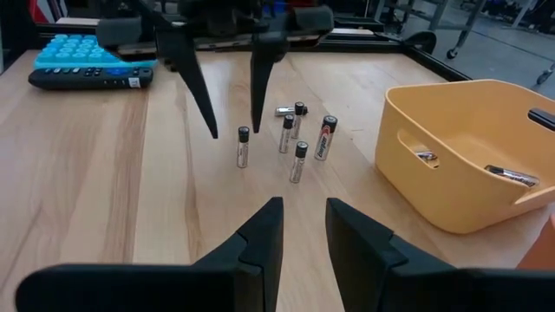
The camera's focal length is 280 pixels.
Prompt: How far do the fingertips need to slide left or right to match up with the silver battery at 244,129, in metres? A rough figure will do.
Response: 0.04 m left

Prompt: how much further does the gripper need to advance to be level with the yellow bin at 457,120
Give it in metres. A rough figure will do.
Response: approx. 0.25 m

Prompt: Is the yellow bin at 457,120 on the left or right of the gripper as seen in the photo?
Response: right

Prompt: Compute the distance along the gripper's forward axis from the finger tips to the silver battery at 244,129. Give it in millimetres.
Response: approx. 153 mm

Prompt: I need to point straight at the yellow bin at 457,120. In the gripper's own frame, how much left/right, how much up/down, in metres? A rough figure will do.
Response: 0.21 m right, 0.02 m down

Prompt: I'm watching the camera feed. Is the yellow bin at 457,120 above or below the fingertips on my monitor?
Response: above

